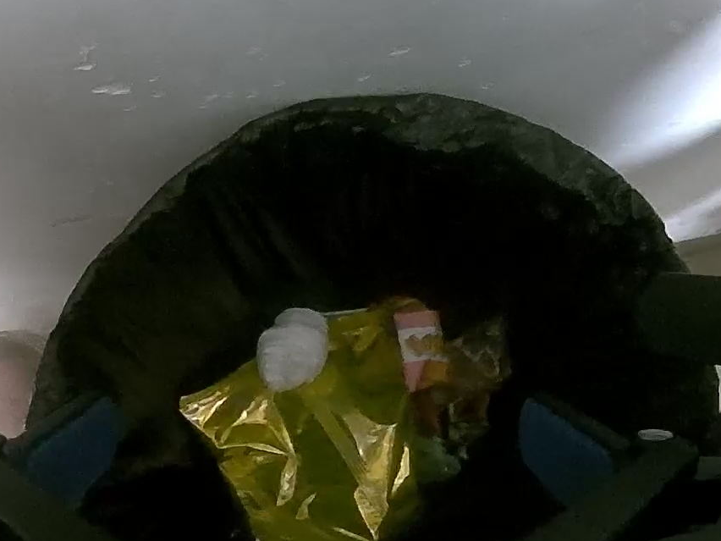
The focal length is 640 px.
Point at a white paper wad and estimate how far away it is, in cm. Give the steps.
Location: (292, 350)
Endpoints: (292, 309), (292, 389)
Span in the image = 389 - 309 = 80 px
Physical span ~ 4.1 cm
Depth = focal length * physical span / span in the image = 640 * 4.1 / 80 = 32.8 cm
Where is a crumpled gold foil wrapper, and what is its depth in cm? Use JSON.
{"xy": [317, 458], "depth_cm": 31.3}
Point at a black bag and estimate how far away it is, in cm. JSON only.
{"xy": [370, 185], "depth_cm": 27.9}
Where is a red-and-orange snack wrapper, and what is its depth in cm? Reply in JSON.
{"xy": [420, 348], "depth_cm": 32.6}
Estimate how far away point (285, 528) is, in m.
0.29
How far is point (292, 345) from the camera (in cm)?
31.4
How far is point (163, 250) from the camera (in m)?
0.23
